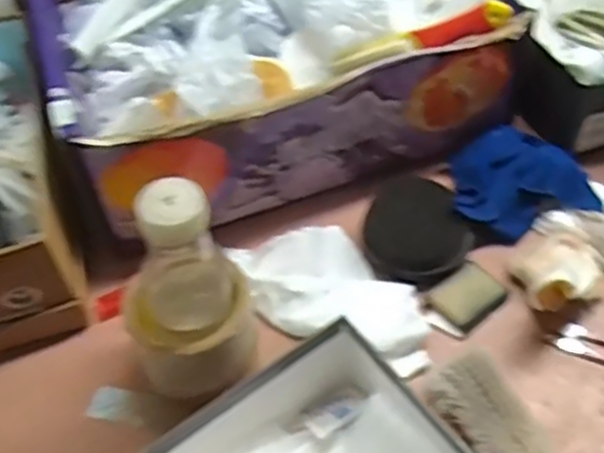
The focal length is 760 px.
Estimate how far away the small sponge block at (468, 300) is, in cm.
62.7
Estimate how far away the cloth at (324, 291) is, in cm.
62.0
